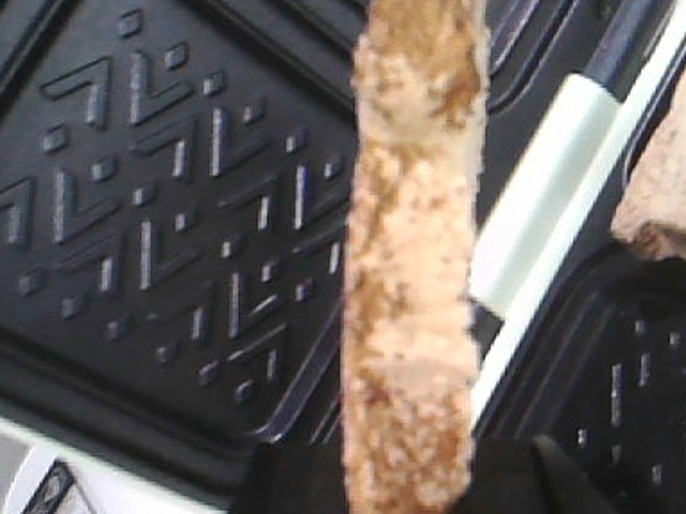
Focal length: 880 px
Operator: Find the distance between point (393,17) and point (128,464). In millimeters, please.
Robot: 164 millimeters
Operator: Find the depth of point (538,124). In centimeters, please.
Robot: 26.8 centimeters
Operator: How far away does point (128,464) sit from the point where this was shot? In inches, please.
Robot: 9.1 inches
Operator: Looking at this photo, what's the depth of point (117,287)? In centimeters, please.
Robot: 22.8 centimeters
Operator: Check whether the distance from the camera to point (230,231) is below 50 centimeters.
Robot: yep
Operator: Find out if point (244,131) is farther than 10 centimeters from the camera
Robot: yep
